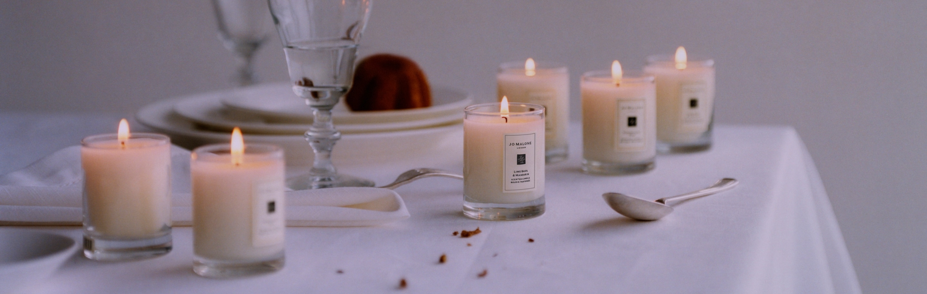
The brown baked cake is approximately 6.1 cm in width.
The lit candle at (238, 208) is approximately 4.5 cm in width.
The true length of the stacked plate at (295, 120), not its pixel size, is 24.2 cm.
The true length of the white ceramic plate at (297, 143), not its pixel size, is 23.5 cm.
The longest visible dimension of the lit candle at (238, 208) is 7.3 cm.
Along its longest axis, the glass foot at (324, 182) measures 5.7 cm.
